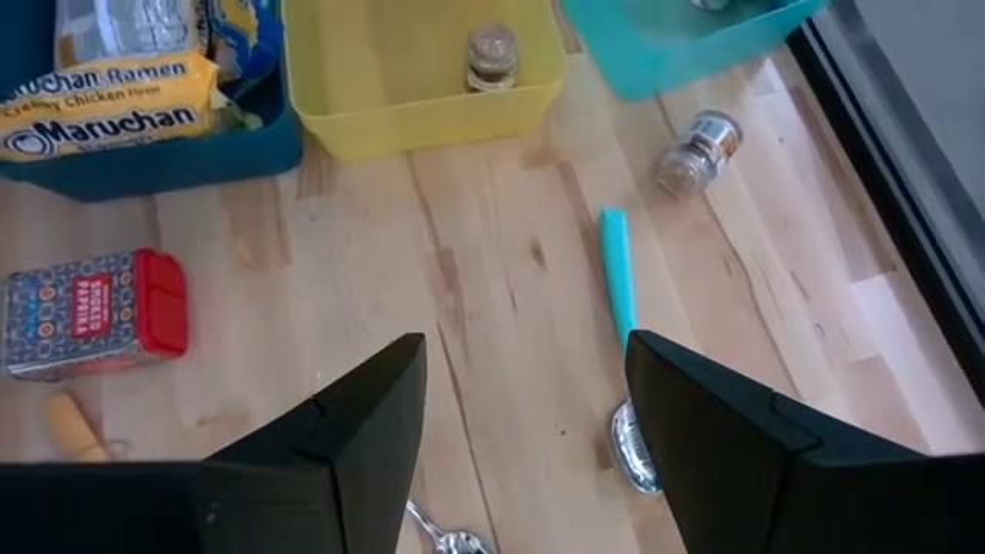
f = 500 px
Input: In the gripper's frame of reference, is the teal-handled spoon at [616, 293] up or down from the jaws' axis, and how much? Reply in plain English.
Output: Move 82 mm down.
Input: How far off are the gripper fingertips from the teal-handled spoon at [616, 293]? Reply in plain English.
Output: My estimate: 256 mm.
